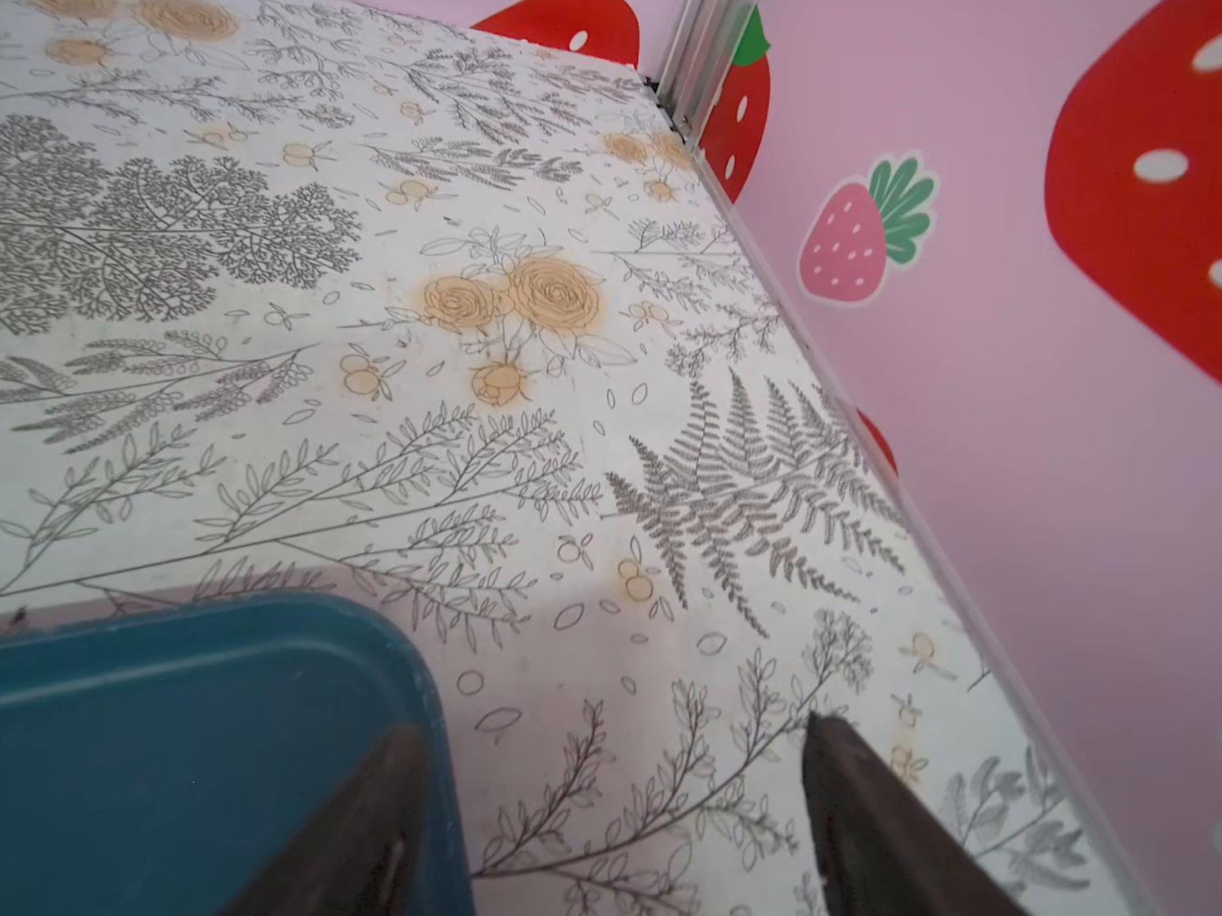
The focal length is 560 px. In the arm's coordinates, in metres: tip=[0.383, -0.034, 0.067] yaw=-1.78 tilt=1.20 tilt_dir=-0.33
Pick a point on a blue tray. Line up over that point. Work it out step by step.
Blue tray: at (69, 784)
Where the gripper would land: (547, 817)
Gap right in the image ≈ -0.096 m
Gap up in the image ≈ -0.002 m
Image right, in the arm's axes = (cos(yaw), sin(yaw)) = (cos(-1.78), sin(-1.78)) = (-0.208, -0.978)
Image up, in the arm's axes = (-sin(yaw), cos(yaw)) = (0.978, -0.208)
Move = gap right × image right + gap up × image up = -0.096 × (-0.208, -0.978) + (-0.002) × (0.978, -0.208) = (0.018, 0.094) m
Target = tip + move = (0.383, -0.034) + (0.018, 0.094) = (0.401, 0.060) m
Length of the move = √(0.018² + 0.094²) = 0.096 m
Lined up to begin with (within 0.02 m)? 0.096 ≥ 0.02, so no
